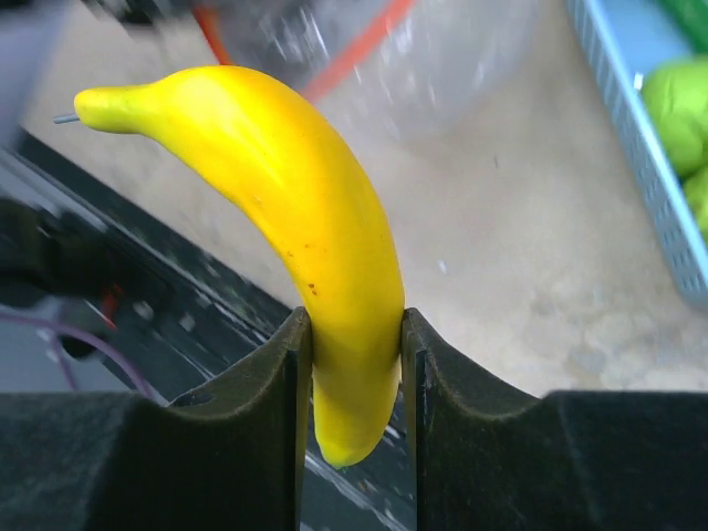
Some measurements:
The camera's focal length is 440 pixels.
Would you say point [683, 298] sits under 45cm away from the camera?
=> Yes
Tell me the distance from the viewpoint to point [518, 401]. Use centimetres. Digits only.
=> 7.3
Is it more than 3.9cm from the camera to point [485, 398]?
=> Yes
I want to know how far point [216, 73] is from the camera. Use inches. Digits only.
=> 4.3
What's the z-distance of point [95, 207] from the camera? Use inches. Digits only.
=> 19.6
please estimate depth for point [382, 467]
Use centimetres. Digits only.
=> 34.3
